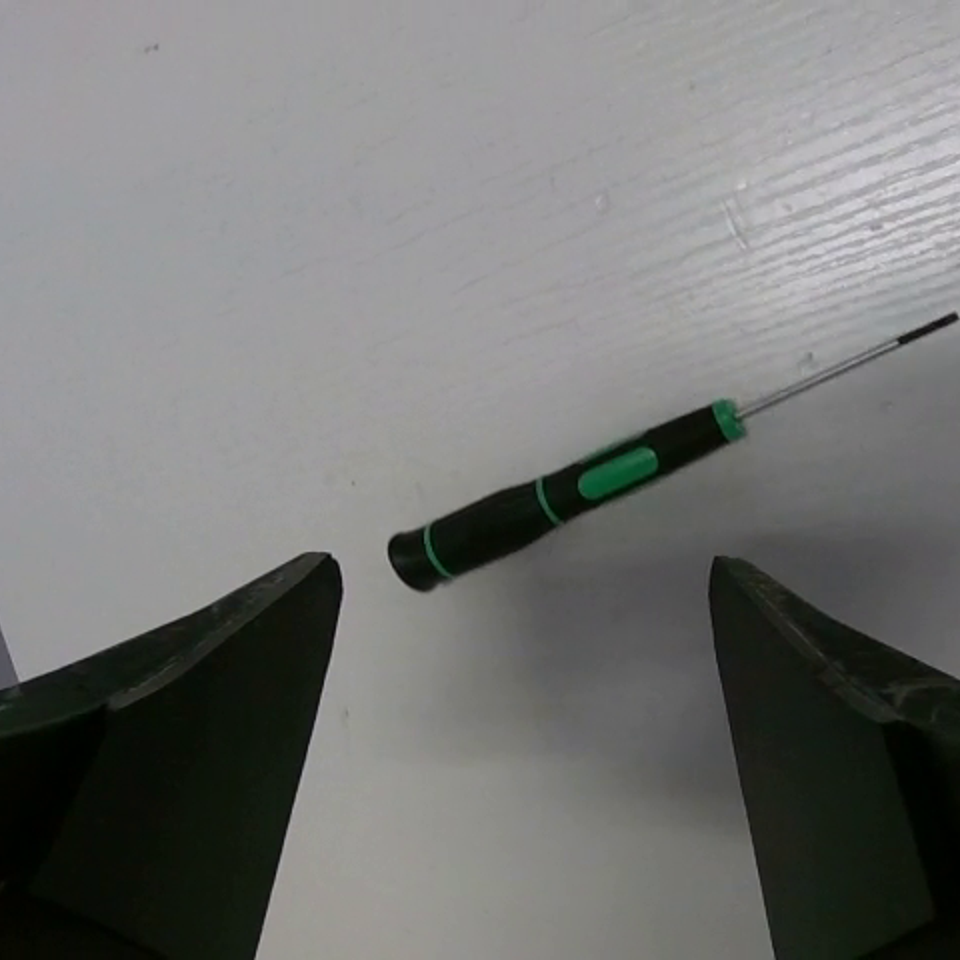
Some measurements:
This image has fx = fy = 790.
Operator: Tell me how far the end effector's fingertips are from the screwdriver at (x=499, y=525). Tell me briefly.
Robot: The gap between the jaw tips and the screwdriver at (x=499, y=525) is about 5.1 centimeters.
